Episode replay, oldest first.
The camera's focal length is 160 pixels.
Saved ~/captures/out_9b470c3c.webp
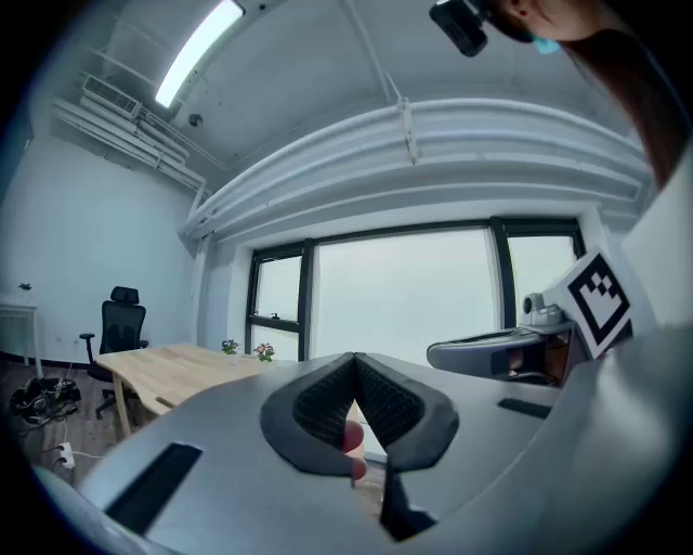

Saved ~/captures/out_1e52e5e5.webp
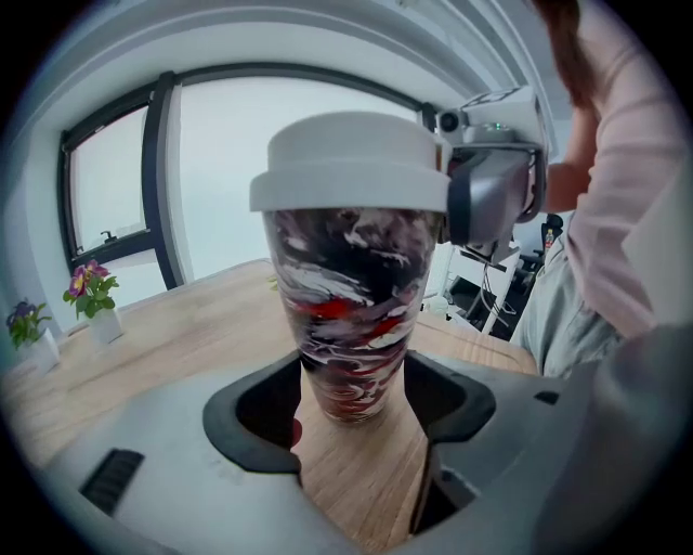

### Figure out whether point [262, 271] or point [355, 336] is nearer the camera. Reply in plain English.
The nearer one is point [355, 336].

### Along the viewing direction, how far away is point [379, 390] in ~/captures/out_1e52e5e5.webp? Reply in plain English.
The depth is 0.09 metres.

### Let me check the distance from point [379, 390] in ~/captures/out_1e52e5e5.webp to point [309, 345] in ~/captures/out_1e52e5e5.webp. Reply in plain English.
Roughly 0.05 metres.

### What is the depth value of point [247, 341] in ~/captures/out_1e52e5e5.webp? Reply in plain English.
I'd say 0.20 metres.

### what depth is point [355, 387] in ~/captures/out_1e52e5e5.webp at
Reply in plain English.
It's about 0.09 metres away.

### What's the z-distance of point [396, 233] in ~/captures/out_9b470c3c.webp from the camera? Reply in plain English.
About 1.33 metres.

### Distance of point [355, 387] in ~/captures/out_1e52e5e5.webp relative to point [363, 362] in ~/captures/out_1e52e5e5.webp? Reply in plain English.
Estimated: 0.02 metres.

